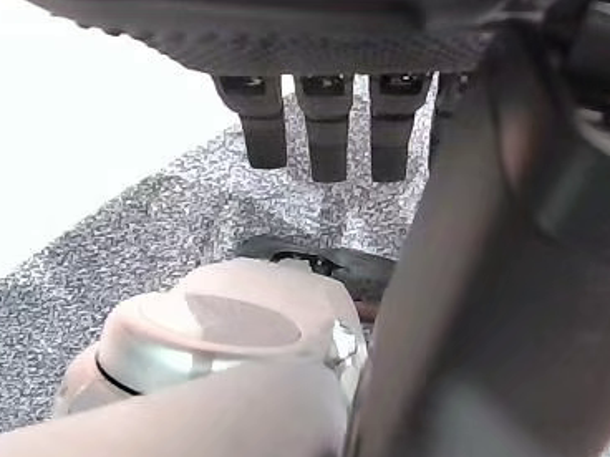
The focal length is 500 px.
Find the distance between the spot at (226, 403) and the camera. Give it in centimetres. 12 centimetres
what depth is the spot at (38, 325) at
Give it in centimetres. 50 centimetres
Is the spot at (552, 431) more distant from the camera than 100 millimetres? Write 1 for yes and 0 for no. 0
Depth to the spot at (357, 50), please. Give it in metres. 0.07 metres
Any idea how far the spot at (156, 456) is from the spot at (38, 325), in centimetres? 46 centimetres
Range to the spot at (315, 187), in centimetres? 49 centimetres
